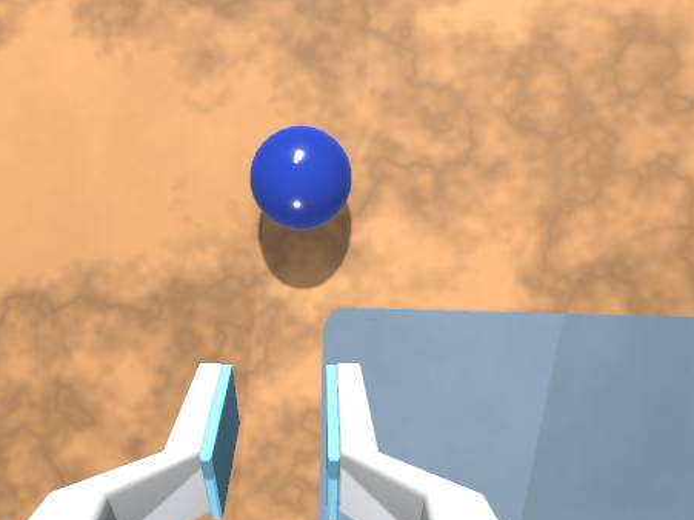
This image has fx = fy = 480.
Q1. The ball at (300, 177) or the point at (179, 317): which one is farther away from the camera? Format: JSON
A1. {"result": "point at (179, 317)"}

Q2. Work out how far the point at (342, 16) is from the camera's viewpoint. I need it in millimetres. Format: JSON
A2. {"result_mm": 229}

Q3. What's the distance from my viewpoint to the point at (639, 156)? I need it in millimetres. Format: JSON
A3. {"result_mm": 220}

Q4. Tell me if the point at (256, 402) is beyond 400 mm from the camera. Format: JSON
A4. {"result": false}

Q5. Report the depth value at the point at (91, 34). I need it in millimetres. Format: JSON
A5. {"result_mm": 232}

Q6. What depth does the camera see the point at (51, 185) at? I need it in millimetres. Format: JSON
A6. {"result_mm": 228}

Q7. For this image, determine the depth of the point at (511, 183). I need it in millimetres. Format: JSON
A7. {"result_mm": 221}

